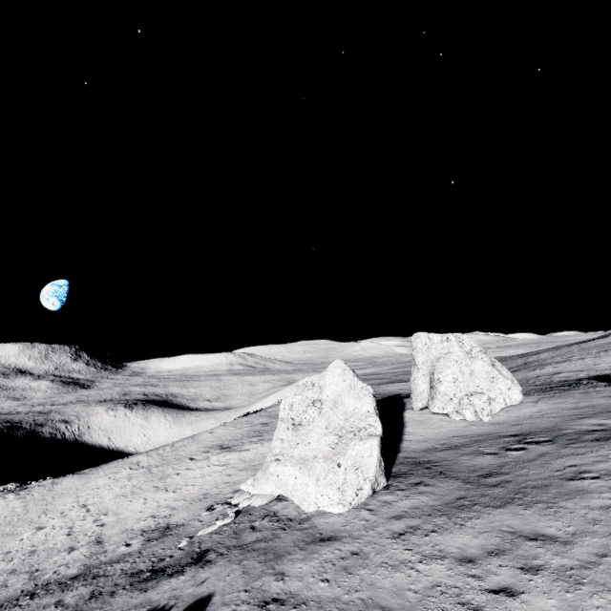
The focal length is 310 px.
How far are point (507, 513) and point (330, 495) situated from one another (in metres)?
5.97

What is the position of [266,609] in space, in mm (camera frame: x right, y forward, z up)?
(-982, 7758, -7721)

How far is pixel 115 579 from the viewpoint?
13.1 meters

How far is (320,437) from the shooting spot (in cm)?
1470

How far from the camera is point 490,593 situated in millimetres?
6691

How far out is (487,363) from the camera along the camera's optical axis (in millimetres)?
21266

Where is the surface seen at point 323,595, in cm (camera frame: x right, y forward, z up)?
(45, 783, -742)

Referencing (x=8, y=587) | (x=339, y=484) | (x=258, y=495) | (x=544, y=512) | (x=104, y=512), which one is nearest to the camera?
(x=544, y=512)

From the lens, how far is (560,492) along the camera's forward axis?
9.34 metres

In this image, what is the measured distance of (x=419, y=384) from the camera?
78.1 ft

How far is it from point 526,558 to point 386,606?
3559mm

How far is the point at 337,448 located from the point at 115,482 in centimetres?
3057

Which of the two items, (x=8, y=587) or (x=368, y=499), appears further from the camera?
(x=8, y=587)

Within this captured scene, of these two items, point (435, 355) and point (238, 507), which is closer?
point (238, 507)

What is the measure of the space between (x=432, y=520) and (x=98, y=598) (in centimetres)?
1330

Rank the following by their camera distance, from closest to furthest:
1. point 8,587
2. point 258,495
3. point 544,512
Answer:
point 544,512 < point 258,495 < point 8,587

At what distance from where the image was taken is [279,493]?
13.6 meters

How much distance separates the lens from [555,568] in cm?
681

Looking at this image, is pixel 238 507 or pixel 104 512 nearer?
pixel 238 507

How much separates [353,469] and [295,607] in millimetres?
5488

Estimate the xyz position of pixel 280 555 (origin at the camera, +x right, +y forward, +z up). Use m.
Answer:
(-0.84, 10.12, -8.27)

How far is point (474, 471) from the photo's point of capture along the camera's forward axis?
12.4 m

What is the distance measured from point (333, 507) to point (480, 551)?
5.44 m
